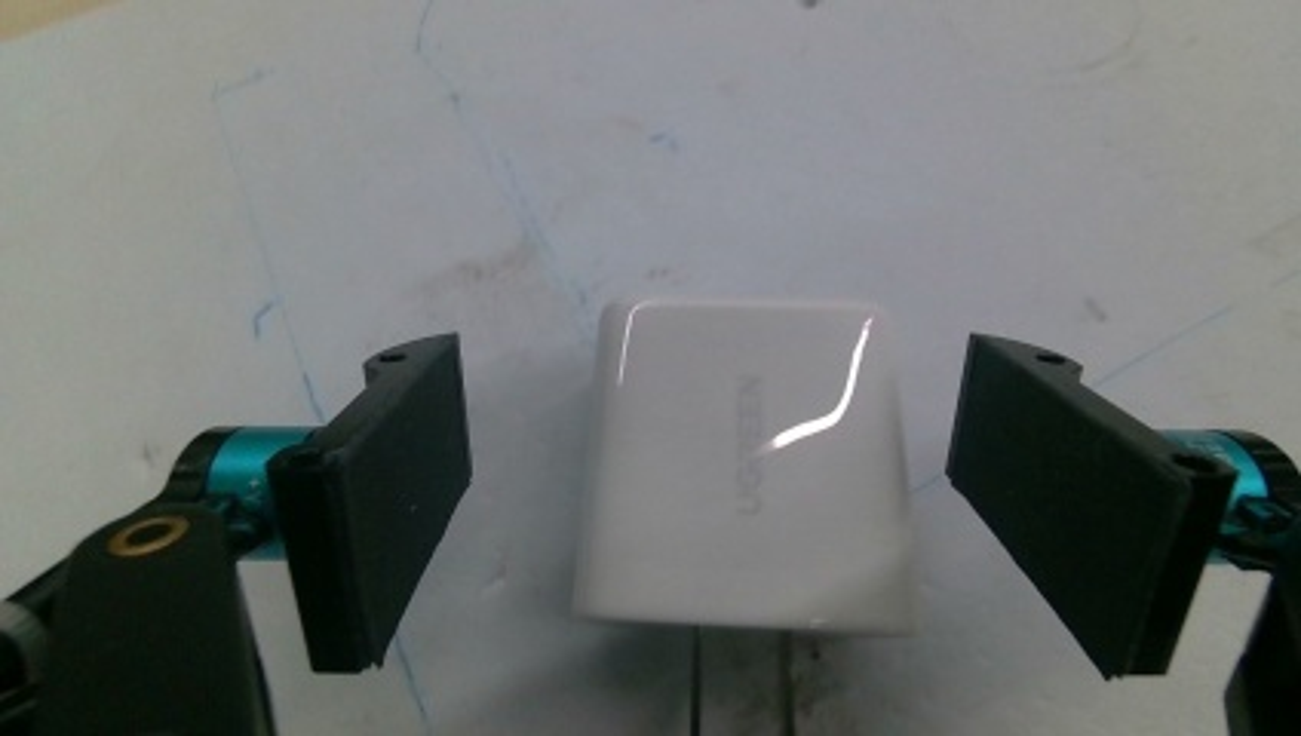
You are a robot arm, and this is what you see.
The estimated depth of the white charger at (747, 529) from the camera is 8.8 centimeters.
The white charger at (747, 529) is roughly 4.3 centimeters across.
